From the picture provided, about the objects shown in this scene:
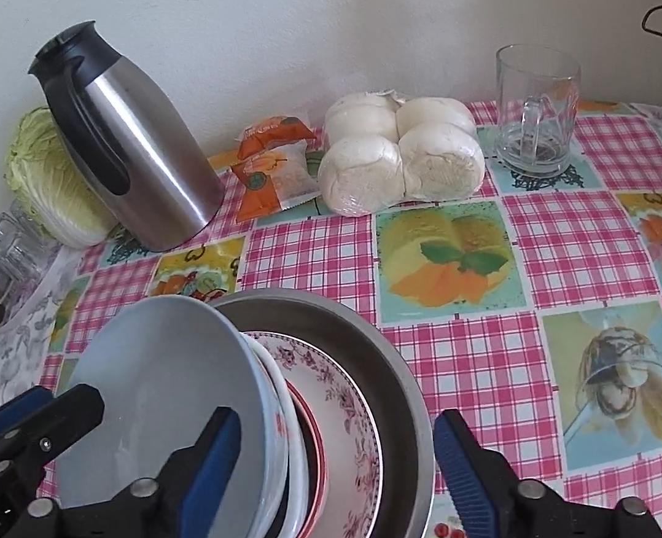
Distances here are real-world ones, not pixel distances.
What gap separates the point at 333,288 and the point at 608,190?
29.1 cm

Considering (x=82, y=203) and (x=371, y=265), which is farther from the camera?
(x=82, y=203)

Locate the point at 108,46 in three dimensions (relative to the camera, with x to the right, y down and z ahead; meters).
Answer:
(-0.215, -0.227, 0.276)

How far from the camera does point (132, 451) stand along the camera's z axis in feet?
0.438

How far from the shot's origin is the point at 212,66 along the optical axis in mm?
433

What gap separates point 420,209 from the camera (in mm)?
337

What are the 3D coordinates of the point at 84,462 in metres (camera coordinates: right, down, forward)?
(-0.108, 0.080, 0.122)

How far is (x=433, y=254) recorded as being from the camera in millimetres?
302

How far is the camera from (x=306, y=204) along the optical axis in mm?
384

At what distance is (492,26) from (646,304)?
1.215 feet

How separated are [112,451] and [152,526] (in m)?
0.098

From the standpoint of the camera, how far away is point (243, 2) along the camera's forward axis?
36.4 cm

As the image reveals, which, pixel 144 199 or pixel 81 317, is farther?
pixel 81 317

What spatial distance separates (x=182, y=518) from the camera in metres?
0.061

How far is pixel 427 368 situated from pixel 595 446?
133 millimetres

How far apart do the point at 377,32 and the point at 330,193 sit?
0.821ft

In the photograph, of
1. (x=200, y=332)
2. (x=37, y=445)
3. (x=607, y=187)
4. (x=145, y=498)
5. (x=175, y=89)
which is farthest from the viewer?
(x=175, y=89)

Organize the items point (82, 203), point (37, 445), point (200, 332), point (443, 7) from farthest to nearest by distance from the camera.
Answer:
point (82, 203)
point (443, 7)
point (200, 332)
point (37, 445)

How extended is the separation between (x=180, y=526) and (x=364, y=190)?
0.968ft

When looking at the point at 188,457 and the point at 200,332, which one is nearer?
the point at 188,457

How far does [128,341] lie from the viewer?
144 millimetres

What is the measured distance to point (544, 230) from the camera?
286mm

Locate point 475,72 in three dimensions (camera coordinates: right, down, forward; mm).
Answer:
(191, -270, 433)
